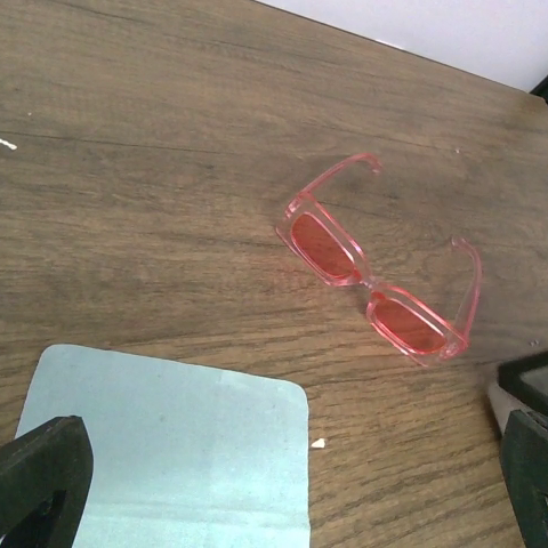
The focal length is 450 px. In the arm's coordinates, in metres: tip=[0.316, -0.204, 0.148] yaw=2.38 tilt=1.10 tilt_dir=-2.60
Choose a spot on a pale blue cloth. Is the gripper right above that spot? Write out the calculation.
Pale blue cloth: pixel (201, 448)
Spot straight below the gripper: (156, 512)
Gap right in the image ~ 0.018 m
Gap up in the image ~ 0.029 m
Image right, in the arm's axes = (cos(yaw), sin(yaw)) = (cos(2.38), sin(2.38)) = (-0.724, 0.690)
Image up, in the arm's axes = (-sin(yaw), cos(yaw)) = (-0.690, -0.724)
Move = gap right * image right + gap up * image up = 0.018 * (-0.724, 0.690) + 0.029 * (-0.690, -0.724) = (-0.033, -0.009) m
Target = tip + move = (0.316, -0.204) + (-0.033, -0.009) = (0.283, -0.213) m
Distance to move = sqrt((-0.033)**2 + (-0.009)**2) = 0.034 m
Lined up (within 0.02 m)? 0.034 >= 0.02, so no
